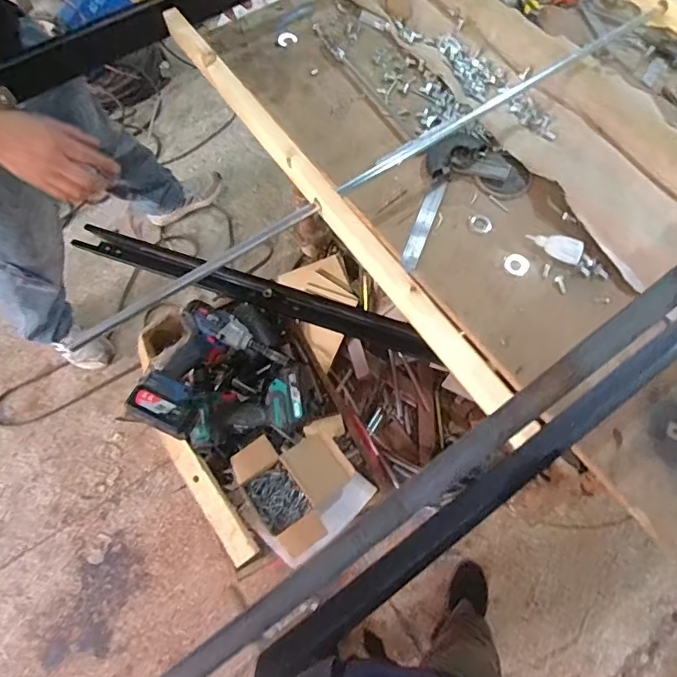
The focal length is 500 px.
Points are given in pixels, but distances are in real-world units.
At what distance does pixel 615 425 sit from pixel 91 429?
1518 mm

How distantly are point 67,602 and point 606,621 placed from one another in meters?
1.482

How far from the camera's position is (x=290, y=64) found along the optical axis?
995 mm

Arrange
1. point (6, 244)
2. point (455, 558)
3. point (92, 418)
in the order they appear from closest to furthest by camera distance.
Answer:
point (6, 244)
point (455, 558)
point (92, 418)

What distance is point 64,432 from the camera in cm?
163.4

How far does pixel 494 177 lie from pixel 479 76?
233 millimetres

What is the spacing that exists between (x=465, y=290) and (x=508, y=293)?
0.223 feet

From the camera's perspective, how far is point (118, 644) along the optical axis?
4.540 ft

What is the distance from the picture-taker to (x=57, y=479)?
5.211ft

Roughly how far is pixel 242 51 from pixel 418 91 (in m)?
0.364

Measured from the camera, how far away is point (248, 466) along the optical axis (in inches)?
36.41

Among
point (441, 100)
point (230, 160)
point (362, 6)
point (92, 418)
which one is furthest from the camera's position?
point (230, 160)

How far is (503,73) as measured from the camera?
0.914 meters

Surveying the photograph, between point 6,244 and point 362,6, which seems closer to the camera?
point 362,6

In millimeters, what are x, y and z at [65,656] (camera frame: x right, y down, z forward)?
(-716, 839, 1385)

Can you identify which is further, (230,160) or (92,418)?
(230,160)

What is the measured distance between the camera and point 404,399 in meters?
1.575

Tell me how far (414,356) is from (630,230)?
870 millimetres

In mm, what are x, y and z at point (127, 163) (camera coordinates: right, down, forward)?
(-660, -549, 1608)

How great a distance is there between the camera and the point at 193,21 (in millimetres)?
918

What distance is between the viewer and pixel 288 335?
3.651ft

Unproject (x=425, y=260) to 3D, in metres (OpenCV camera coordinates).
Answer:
(0.140, -0.126, 0.796)

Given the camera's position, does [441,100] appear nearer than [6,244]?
Yes
